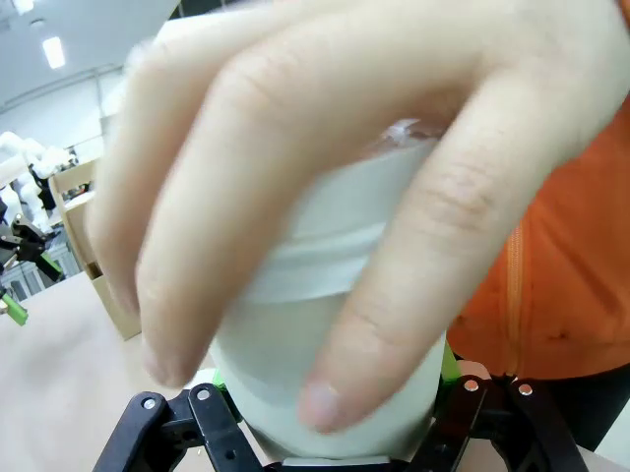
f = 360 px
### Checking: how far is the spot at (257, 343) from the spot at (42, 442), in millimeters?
352

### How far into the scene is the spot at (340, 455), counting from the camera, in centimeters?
9.5

